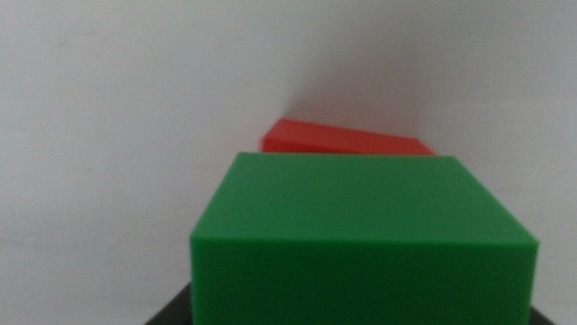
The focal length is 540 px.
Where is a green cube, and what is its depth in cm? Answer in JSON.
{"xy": [364, 256], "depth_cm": 8.0}
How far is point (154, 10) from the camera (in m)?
0.180
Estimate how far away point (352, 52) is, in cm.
18.2
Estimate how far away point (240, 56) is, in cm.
18.2
